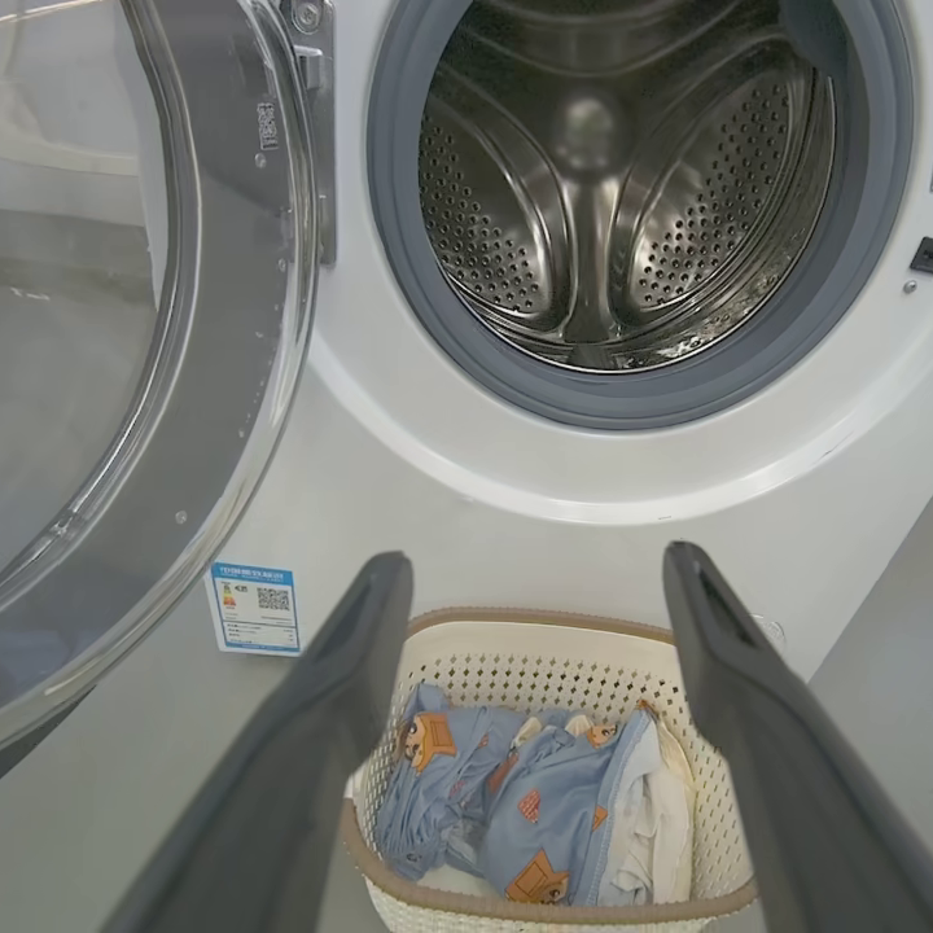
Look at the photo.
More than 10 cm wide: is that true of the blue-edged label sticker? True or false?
False
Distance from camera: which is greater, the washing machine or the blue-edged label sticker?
The washing machine
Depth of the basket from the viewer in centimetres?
~53.1 cm
